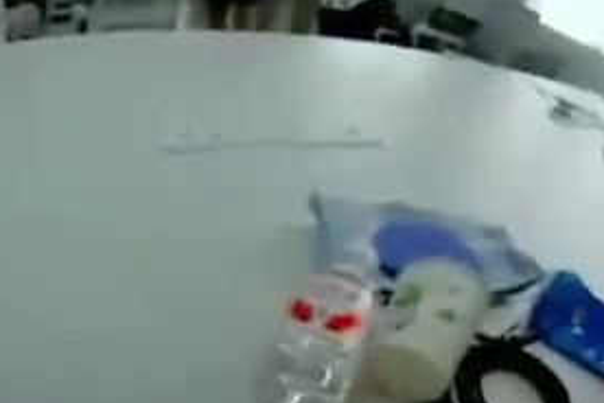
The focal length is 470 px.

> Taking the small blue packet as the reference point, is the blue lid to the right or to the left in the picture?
left
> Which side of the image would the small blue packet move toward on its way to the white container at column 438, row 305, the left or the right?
left
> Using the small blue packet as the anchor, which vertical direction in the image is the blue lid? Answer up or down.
up
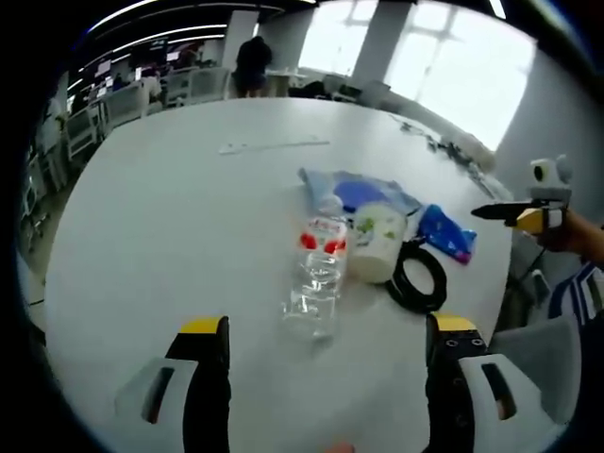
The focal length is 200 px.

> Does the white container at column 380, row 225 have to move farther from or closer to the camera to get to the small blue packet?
farther
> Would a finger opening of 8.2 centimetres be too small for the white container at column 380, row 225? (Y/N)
N
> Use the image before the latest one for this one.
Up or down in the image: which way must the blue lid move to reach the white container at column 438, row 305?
down
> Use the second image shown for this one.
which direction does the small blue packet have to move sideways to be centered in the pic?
left
